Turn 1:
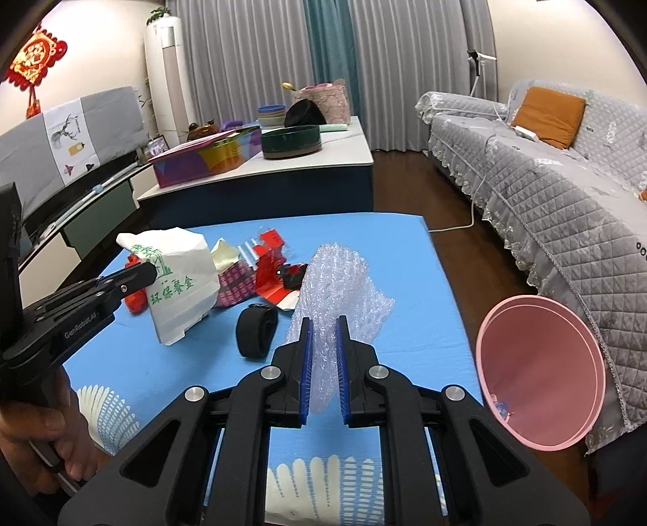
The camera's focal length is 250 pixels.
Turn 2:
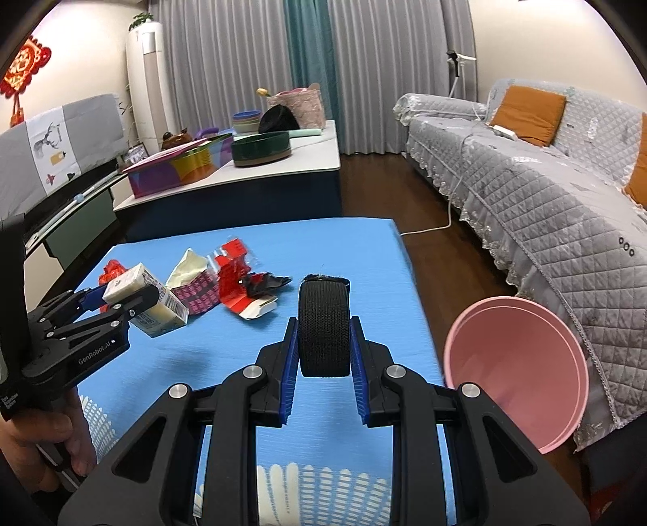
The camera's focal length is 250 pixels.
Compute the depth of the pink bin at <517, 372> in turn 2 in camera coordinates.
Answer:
The camera is 320 mm from the pink bin at <517, 372> in turn 2.
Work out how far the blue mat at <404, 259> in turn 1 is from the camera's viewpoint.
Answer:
About 350 mm from the camera.
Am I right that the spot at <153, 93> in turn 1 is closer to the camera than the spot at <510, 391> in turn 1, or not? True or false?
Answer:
false
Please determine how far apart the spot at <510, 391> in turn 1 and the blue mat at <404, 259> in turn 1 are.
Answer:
It comes to 383 mm.
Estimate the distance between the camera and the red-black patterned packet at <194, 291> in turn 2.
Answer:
I'd estimate 314 mm.
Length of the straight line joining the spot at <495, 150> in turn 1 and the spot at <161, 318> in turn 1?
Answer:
The distance is about 1045 mm.
